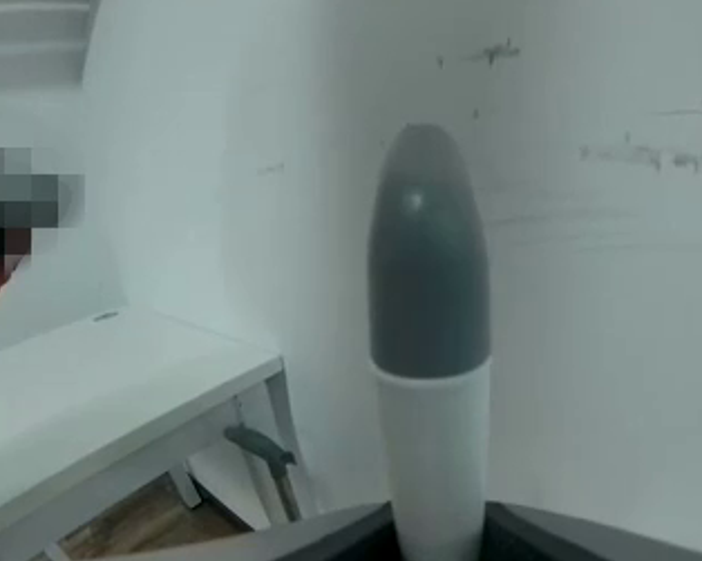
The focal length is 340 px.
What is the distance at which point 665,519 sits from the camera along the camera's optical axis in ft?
0.573

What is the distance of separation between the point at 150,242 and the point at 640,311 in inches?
35.33

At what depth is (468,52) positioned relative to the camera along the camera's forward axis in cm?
24.3

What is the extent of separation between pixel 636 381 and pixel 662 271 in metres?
0.090

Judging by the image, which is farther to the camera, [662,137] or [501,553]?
[662,137]

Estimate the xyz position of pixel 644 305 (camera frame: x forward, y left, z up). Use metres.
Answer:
(0.184, -0.208, -0.011)

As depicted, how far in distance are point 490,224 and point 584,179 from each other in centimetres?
8.1

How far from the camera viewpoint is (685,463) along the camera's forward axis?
0.538ft

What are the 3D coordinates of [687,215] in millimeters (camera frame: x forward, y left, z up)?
(157, -218, 54)

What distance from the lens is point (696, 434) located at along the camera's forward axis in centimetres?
15.8

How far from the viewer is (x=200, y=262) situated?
612 millimetres

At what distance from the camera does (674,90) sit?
14.9 centimetres

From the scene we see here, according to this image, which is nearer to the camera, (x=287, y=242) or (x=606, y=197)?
(x=606, y=197)

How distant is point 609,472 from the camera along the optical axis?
0.212 metres

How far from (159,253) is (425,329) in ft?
2.660

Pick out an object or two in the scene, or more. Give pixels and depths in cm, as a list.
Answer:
- long white-handled broom (430, 428): 6.8 cm
- rounded grey end cap (425, 258): 6.1 cm

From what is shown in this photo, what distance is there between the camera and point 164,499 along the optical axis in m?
1.145

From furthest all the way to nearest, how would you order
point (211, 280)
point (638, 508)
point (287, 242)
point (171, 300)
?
point (171, 300), point (211, 280), point (287, 242), point (638, 508)
